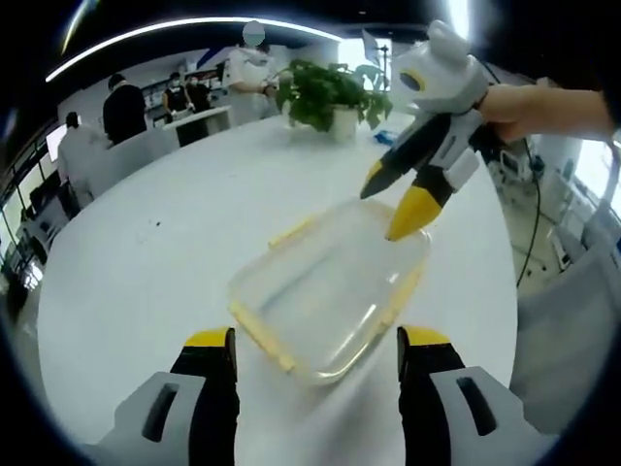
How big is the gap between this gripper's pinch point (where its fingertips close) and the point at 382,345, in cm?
9.6

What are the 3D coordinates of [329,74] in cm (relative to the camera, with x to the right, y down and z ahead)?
(3.9, -46.3, 46.9)

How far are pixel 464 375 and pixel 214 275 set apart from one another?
25.6cm

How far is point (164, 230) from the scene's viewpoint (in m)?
0.29

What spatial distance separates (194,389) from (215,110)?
10.927ft

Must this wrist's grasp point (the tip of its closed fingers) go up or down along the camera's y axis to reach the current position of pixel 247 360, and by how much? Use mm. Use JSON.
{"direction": "down", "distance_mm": 66}

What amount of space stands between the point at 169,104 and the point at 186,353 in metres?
4.28

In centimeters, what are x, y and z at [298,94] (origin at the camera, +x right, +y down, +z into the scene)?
(-5.3, -41.0, 51.0)

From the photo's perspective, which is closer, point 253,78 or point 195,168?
point 195,168

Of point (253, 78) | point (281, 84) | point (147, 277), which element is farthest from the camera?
point (253, 78)

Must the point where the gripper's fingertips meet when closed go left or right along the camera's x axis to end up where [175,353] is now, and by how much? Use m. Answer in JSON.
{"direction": "left", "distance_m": 0.143}

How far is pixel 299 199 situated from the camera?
35.2 cm

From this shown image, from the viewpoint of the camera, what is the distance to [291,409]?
0.404ft

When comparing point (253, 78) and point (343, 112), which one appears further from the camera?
point (253, 78)

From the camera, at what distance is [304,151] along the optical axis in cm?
54.3

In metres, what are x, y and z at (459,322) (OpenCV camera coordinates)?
(0.160, 0.100, 0.173)

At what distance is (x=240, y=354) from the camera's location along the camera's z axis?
0.16 meters

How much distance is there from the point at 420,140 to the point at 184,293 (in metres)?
0.32

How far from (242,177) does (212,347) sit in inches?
16.32

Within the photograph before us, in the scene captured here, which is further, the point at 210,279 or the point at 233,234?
the point at 233,234

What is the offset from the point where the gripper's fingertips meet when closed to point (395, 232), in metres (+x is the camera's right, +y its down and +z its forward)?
(0.065, -0.051, 0.029)

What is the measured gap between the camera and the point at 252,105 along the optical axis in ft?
3.73

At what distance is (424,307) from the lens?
19.4 cm

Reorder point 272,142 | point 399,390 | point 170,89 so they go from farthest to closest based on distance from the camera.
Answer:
point 170,89, point 272,142, point 399,390

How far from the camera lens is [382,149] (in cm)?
57.8

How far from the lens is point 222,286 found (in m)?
0.22

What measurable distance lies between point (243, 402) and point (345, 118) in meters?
0.65
